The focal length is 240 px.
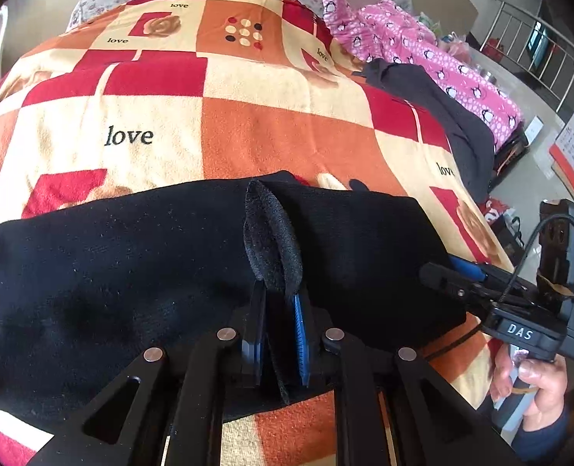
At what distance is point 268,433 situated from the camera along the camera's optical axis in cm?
9.7

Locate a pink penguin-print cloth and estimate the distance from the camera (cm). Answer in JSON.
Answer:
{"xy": [435, 58], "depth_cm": 68.1}

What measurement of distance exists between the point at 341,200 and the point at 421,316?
0.105 metres

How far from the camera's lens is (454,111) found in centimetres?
57.2

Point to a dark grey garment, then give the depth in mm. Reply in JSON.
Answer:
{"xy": [447, 108], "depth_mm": 581}

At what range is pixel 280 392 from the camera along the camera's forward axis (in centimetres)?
9.9

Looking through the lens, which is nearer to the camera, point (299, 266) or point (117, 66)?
point (299, 266)

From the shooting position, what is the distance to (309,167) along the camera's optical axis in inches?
9.62

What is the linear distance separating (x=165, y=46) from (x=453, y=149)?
78.3 cm

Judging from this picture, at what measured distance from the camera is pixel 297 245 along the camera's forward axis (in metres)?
0.118

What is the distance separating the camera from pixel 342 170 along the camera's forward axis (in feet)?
0.865

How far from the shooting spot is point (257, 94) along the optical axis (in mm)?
249

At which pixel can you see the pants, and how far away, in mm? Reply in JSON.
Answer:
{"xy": [271, 228], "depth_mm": 123}

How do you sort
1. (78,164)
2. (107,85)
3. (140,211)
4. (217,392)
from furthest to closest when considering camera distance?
(107,85), (78,164), (140,211), (217,392)

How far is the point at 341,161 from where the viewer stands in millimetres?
273

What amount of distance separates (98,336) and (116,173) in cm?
14.6

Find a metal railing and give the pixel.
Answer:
(531, 27)

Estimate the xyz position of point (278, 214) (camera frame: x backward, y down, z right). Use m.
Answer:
(-0.122, -0.009, -0.004)

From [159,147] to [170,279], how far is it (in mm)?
148

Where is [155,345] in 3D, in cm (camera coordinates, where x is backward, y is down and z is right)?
(-8.9, 5.3, -6.1)

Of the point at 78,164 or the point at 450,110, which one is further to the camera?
the point at 450,110
